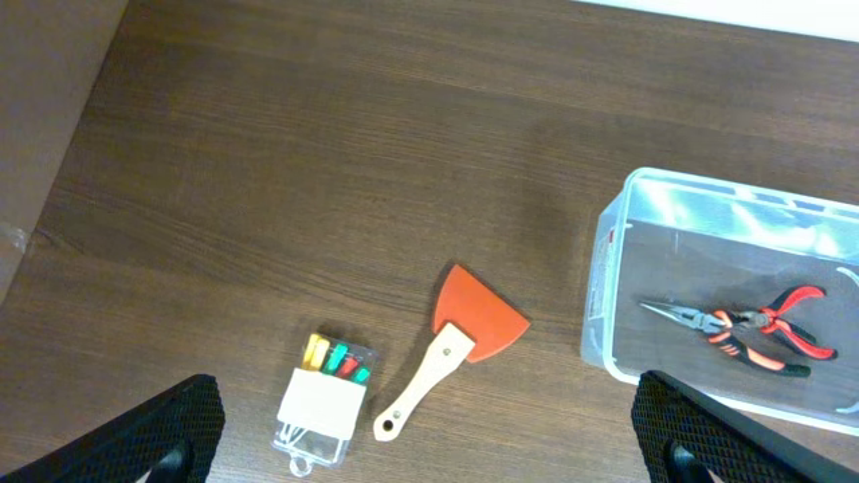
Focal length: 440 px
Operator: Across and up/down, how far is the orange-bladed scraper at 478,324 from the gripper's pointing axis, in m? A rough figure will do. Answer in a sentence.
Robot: Move the gripper 0.05 m right and 0.19 m down.
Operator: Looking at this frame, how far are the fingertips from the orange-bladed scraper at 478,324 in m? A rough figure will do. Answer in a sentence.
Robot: Distance is 0.35 m.
